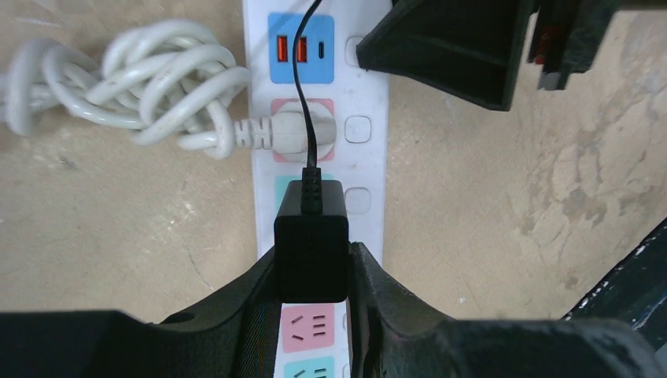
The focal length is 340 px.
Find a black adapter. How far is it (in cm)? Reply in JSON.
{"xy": [311, 226], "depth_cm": 11.7}
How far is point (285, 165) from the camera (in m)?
0.189
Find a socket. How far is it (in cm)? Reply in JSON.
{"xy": [307, 320], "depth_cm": 21.6}
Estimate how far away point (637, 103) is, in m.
0.263
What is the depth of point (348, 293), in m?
0.127
